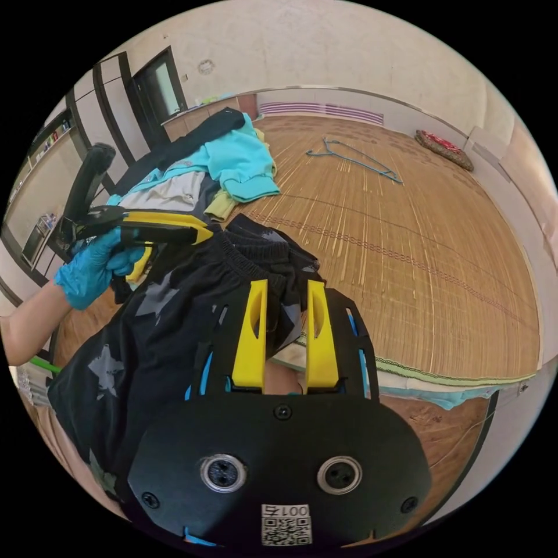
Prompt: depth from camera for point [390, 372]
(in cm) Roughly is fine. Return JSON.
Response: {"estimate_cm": 16}

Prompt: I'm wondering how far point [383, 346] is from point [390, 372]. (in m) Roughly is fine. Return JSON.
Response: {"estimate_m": 0.04}

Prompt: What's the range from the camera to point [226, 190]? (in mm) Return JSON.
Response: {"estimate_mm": 314}

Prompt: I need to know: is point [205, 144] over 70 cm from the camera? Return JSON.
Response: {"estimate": false}

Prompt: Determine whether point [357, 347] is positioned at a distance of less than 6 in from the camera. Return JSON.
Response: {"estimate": true}

